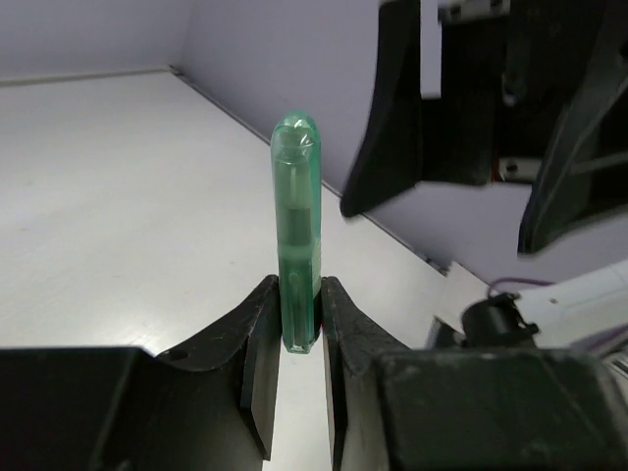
camera depth of the spot at <162, 285> (centimeters) = 43.1
distance camera to the spot at <482, 197> (centimeters) = 69.3
closest between the spot at <260, 109> and the spot at <480, 51> = spot at <480, 51>
d(the spot at <434, 317>, the spot at <480, 51>) (centimeters) = 49.2
